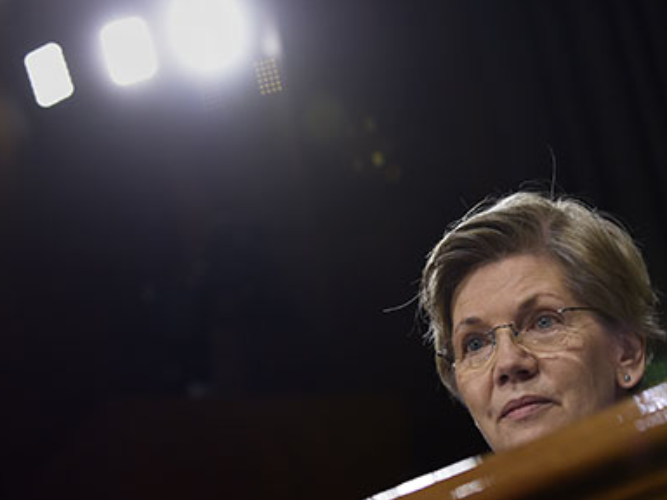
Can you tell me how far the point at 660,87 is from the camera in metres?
2.44

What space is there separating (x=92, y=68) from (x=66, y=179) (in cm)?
34

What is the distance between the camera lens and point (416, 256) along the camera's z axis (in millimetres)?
2743

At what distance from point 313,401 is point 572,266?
1.66 meters

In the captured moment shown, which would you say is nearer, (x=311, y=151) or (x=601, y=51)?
(x=601, y=51)

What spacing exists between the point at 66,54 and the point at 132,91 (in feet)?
0.71

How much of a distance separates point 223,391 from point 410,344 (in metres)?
0.56

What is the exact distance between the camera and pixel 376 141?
2.83m

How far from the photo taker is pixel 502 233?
1318mm

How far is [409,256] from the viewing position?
2.77 m

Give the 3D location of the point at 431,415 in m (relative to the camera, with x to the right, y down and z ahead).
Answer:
(0.26, 0.44, 2.70)

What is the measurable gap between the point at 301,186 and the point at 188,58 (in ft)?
1.65

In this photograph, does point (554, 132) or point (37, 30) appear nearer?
point (554, 132)

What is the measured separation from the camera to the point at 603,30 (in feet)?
8.26

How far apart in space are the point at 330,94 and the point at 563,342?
177 centimetres

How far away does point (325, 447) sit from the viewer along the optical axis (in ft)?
9.07

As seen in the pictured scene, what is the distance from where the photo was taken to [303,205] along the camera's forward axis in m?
3.02

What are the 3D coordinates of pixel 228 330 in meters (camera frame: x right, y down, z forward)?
(-0.30, 0.23, 3.00)

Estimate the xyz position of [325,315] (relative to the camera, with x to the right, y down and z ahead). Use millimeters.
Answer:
(-22, 187, 2966)

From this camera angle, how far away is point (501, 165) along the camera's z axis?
2.58 metres

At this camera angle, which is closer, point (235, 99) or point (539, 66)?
point (539, 66)
